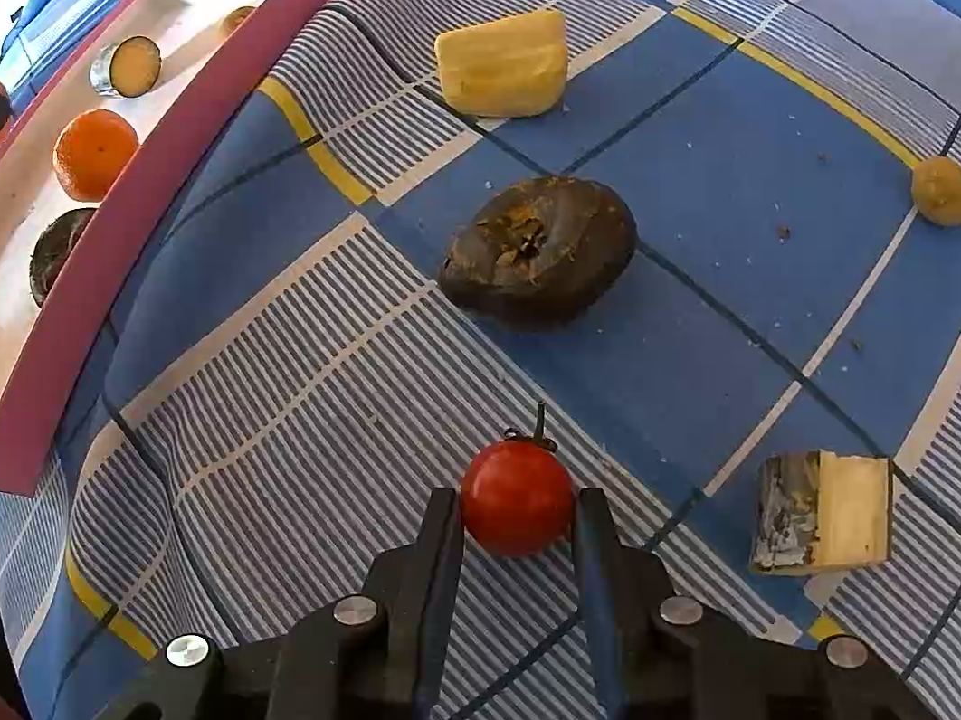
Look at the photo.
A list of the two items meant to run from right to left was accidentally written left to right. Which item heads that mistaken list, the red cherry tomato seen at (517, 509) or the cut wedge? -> The red cherry tomato
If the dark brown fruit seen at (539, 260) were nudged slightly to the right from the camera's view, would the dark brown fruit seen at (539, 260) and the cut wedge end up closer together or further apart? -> Closer together
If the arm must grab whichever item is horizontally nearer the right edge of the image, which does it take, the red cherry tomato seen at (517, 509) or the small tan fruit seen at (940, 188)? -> The small tan fruit
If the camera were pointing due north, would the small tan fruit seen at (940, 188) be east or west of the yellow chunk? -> East
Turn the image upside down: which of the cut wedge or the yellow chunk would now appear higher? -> The cut wedge
